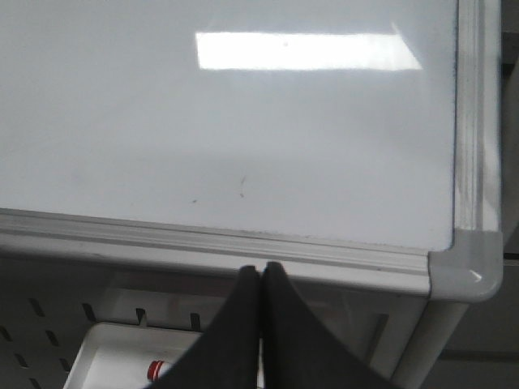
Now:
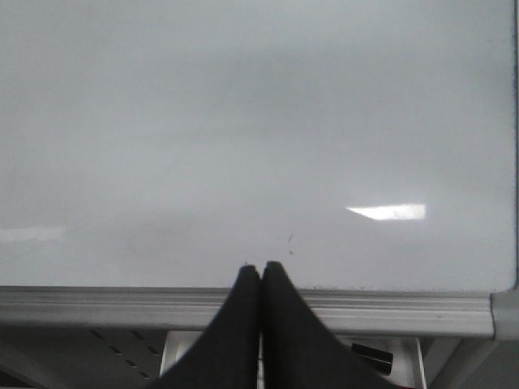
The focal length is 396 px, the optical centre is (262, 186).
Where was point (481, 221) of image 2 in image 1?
[422, 184]
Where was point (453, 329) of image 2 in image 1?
[392, 282]
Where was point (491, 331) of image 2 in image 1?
[427, 288]
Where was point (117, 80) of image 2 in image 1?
[97, 13]
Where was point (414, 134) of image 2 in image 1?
[368, 99]
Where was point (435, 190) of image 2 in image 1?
[383, 151]
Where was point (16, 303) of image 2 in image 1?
out of view
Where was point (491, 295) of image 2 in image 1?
[429, 253]
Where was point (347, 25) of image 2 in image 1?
out of view
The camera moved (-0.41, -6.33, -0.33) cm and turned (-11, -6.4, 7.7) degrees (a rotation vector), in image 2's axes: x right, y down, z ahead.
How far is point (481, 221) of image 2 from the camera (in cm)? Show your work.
Match in image 1: (422, 184)
Lens distortion: small
With the camera's turn undone = (422, 184) rotated by (11, 6.4, -7.7) degrees = (474, 78)
Shift in y = 78 - 221 = -143 px
Pixels from centre = 78 - 186 = -108 px
Depth = (focal length * move down - pixels from centre * move ahead) / shift = (396 * (-6.33) - (-108) * (-0.33)) / (-143) = (-2506.68 - 35.64) / (-143) = -2542.32 / (-143) = 17.8 cm
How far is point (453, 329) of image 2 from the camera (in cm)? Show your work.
Match in image 1: (392, 282)
Lens distortion: small
With the camera's turn undone = (392, 282) rotated by (11, 6.4, -7.7) degrees = (446, 185)
Shift in y = 185 - 329 = -144 px
Pixels from centre = 185 - 186 = -1 px
Depth = (focal length * move down - pixels from centre * move ahead) / shift = (396 * (-6.33) - (-1) * (-0.33)) / (-144) = (-2506.68 - 0.33) / (-144) = -2507.01 / (-144) = 17.4 cm
